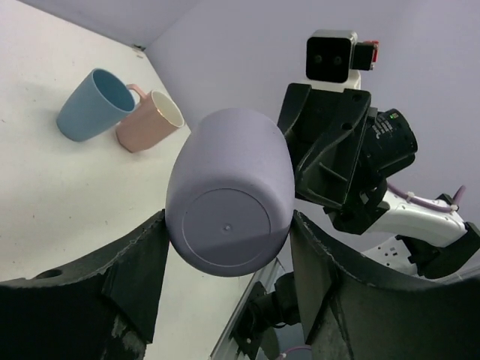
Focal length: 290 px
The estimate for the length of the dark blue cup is 12.0 centimetres.
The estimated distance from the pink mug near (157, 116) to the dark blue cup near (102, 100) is 12.0 centimetres.
